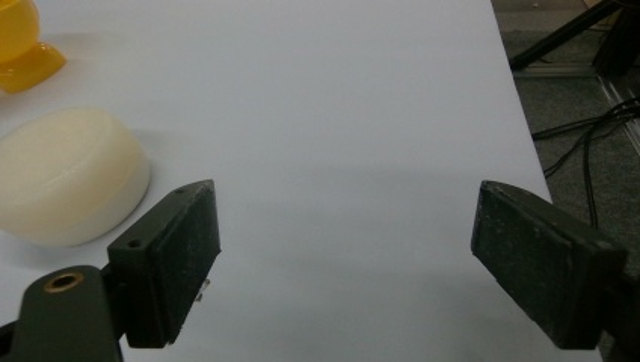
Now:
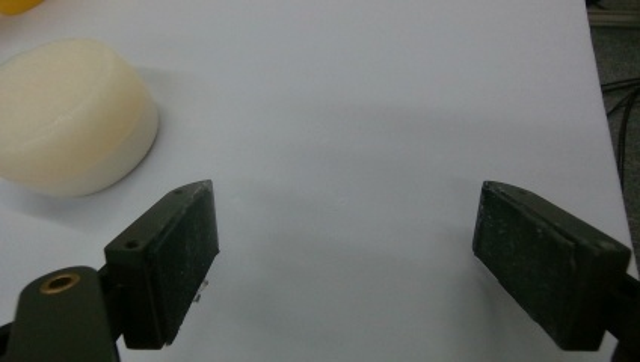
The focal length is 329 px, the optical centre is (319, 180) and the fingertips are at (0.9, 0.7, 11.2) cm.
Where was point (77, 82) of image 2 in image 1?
[80, 141]
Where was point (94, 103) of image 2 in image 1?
[94, 158]
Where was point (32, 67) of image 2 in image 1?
[39, 131]
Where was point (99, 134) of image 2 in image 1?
[97, 185]
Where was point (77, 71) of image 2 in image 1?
[80, 132]
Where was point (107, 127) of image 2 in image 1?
[105, 178]
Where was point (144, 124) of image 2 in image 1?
[137, 175]
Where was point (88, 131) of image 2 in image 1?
[88, 183]
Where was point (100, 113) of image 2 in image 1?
[99, 167]
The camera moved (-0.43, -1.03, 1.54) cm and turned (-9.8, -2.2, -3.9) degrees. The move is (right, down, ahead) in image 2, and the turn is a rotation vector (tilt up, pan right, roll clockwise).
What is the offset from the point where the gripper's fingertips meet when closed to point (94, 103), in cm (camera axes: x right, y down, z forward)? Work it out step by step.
In image 1: (94, 158)
Lens distortion: small
With the camera's turn undone = (94, 158) rotated by (9.8, 2.2, 3.9) degrees = (110, 86)
Disparity in y = 86 - 103 = -17 px
Pixels from centre = 86 - 180 = -94 px
Depth = (focal length * move down - pixels from centre * move ahead) / disparity = (329 * (-1.03) - (-94) * 1.54) / (-17) = (-338.87 - (-144.76)) / (-17) = -194.11 / (-17) = 11.4 cm
Right of the camera = (x - centre x) * depth / focal length = (94 - 319) * 11.4 / 329 = -7.8 cm
Down from the camera = (y - centre y) * depth / focal length = (103 - 180) * 11.4 / 329 = -2.7 cm
Offset = (right, down, depth) - fingertips = (-7.8, -2.7, 11.4) - (0.9, 0.7, 11.2) = (-8.7, -3.4, 0.2) cm
Would the fingertips close on that exact spot? no
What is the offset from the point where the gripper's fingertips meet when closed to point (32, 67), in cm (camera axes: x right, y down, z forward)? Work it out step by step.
In image 1: (39, 131)
Lens distortion: small
With the camera's turn undone = (39, 131) rotated by (9.8, 2.2, 3.9) degrees = (54, 55)
Disparity in x = 54 - 32 = 22 px
Pixels from centre = 54 - 319 = -265 px
Depth = (focal length * move right - pixels from centre * move ahead) / disparity = (329 * (-0.43) - (-265) * 1.54) / 22 = (-141.47 - (-408.1)) / 22 = 266.63 / 22 = 12.1 cm
Right of the camera ~ -10.7 cm
Down from the camera ~ -4.2 cm
Offset = (right, down, depth) - fingertips = (-10.7, -4.2, 12.1) - (0.9, 0.7, 11.2) = (-11.6, -4.9, 0.9) cm
Would the fingertips close on that exact spot? no
